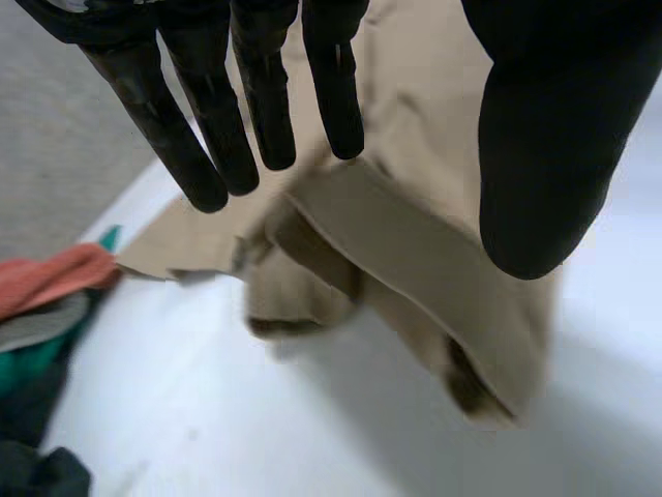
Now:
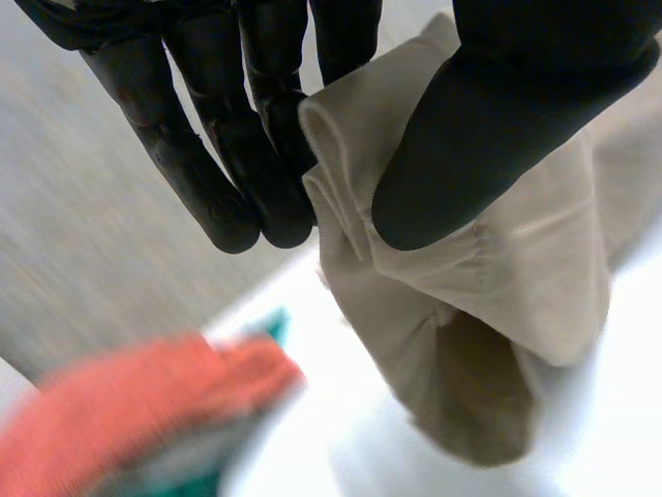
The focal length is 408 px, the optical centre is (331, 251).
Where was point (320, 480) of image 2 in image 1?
[138, 319]
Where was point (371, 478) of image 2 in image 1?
[172, 302]
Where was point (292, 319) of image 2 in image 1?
[121, 231]
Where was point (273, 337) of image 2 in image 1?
[105, 245]
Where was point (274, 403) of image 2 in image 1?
[104, 289]
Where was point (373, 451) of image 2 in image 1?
[175, 287]
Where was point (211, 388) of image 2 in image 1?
[35, 284]
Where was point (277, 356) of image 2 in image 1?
[101, 253]
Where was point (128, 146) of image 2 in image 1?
out of view
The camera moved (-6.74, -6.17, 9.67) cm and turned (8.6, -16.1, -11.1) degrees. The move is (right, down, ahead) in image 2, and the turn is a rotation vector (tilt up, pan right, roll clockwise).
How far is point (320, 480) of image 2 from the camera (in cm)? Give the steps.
Match in image 1: (138, 319)
Lens distortion: small
With the camera's turn undone = (138, 319) rotated by (-8.6, 16.1, 11.1) degrees = (247, 349)
Shift in y = 349 − 480 = -131 px
Pixels from centre = 349 − 251 = 98 px
Depth = (focal length × move down − pixels from centre × move ahead) ÷ shift = (408 × (-6.17) − 98 × 9.67) ÷ (-131) = (-2517.36 − 947.66) ÷ (-131) = -3465.02 ÷ (-131) = 26.5 cm
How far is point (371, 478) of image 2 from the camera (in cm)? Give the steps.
Match in image 1: (172, 302)
Lens distortion: small
With the camera's turn undone = (172, 302) rotated by (-8.6, 16.1, 11.1) degrees = (279, 340)
Shift in y = 340 − 478 = -138 px
Pixels from centre = 340 − 251 = 89 px
Depth = (focal length × move down − pixels from centre × move ahead) ÷ shift = (408 × (-6.17) − 89 × 9.67) ÷ (-138) = (-2517.36 − 860.63) ÷ (-138) = -3377.99 ÷ (-138) = 24.5 cm
